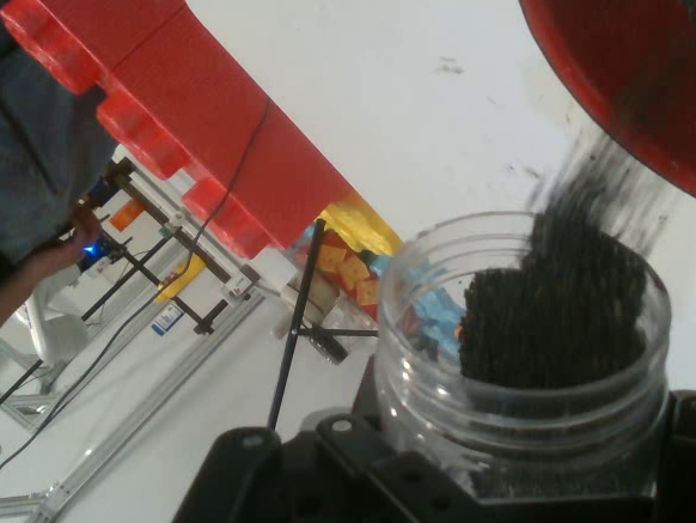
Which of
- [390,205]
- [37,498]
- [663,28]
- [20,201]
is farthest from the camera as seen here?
[37,498]

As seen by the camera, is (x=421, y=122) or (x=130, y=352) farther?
(x=130, y=352)

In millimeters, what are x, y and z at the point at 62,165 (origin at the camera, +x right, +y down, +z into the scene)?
(-413, -139, 1066)

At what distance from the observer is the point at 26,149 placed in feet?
3.387

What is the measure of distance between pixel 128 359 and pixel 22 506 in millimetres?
705

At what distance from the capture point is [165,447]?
241.1cm

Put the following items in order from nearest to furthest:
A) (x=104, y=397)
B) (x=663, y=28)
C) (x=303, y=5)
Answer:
(x=663, y=28) < (x=303, y=5) < (x=104, y=397)

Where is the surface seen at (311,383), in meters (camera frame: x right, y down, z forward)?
(-0.096, 0.323, 1.917)

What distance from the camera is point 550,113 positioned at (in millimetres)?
359

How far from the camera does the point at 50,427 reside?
3216mm

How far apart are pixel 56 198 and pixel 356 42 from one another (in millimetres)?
777

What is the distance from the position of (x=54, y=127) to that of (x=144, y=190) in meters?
1.169

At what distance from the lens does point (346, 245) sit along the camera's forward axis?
116.1 cm

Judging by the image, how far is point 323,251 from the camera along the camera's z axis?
1158mm

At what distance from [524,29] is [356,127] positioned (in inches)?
9.84

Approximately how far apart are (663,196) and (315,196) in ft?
2.006

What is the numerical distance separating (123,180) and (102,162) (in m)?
1.063

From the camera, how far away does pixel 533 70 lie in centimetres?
34.2

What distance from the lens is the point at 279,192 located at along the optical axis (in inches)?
35.79

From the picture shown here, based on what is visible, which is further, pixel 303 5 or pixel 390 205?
pixel 390 205

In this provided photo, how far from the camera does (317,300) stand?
116.1cm

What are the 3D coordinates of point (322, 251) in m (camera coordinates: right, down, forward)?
(-0.041, -0.015, 1.158)

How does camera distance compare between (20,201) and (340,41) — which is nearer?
(340,41)
